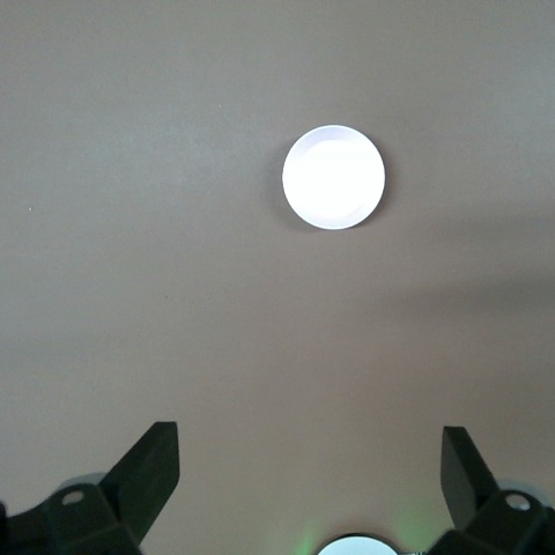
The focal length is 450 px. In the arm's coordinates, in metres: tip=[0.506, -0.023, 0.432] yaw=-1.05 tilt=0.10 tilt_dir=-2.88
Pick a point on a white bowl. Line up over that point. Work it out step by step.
White bowl: pixel (333, 167)
Spot straight below the gripper: (339, 270)
Gap right in the picture ≈ -0.005 m
Gap up in the picture ≈ 0.132 m
Picture right, in the arm's axes = (cos(yaw), sin(yaw)) = (cos(-1.05), sin(-1.05)) = (0.498, -0.867)
Picture up, in the arm's axes = (-sin(yaw), cos(yaw)) = (0.867, 0.498)
Move = gap right × picture right + gap up × picture up = -0.005 × (0.498, -0.867) + 0.132 × (0.867, 0.498) = (0.112, 0.070) m
Target = tip + move = (0.506, -0.023) + (0.112, 0.070) = (0.618, 0.047) m
Length of the move = √(0.112² + 0.070²) = 0.132 m
Already lined up (within 0.02 m)? 0.132 ≥ 0.02, so no
